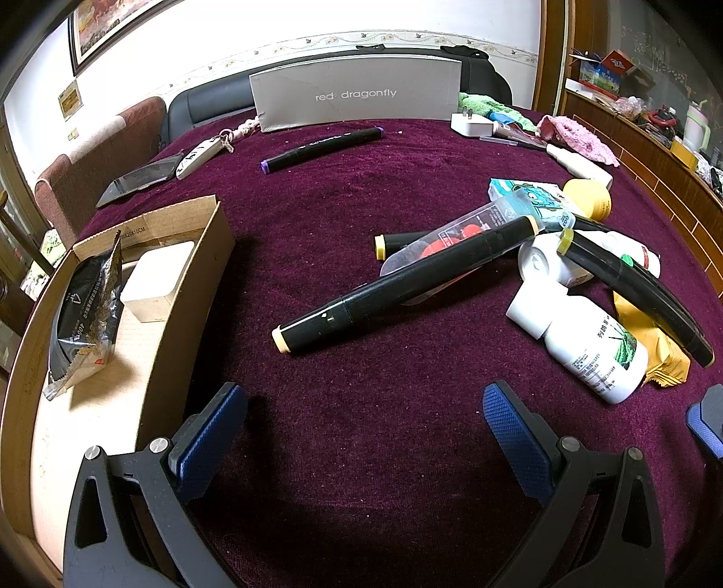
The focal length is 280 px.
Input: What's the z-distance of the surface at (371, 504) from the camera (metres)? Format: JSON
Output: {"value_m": 0.085}
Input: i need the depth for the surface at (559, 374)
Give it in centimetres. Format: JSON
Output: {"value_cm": 10.9}
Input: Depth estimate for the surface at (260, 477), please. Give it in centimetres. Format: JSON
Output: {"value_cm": 9.1}
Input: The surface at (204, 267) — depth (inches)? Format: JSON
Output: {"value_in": 5.1}
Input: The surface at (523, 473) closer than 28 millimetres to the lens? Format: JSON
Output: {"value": false}
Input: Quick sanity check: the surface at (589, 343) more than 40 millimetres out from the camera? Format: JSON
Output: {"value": true}
